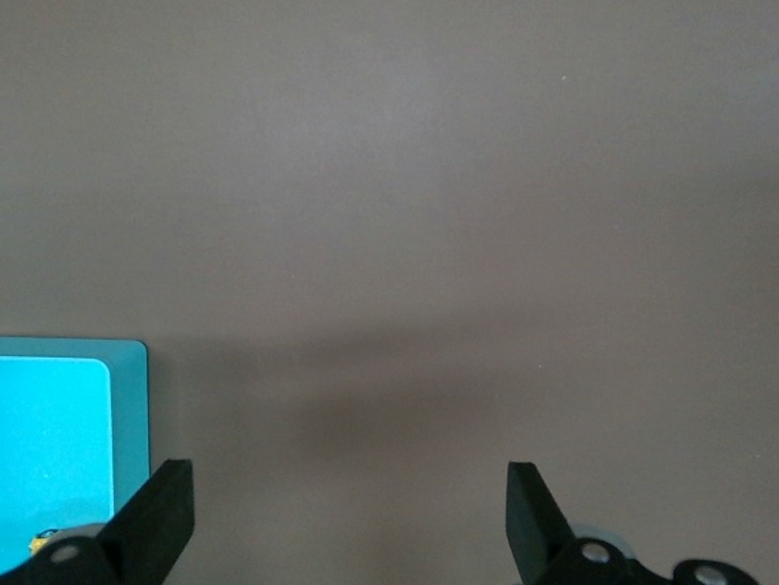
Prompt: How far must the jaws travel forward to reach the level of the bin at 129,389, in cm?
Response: 31.6

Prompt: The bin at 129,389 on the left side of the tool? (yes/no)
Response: yes

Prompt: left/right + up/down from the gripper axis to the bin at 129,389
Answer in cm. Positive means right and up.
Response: (-22.7, -7.6)

